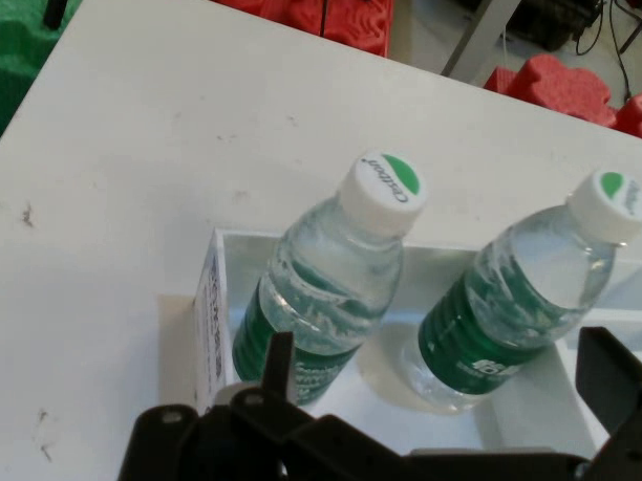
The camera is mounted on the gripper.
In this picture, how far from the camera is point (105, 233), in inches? About 16 inches
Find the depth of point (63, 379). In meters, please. About 0.35 meters
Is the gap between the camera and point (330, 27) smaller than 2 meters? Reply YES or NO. YES
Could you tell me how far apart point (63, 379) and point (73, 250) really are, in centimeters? About 9 centimeters
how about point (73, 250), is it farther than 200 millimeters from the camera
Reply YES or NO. YES
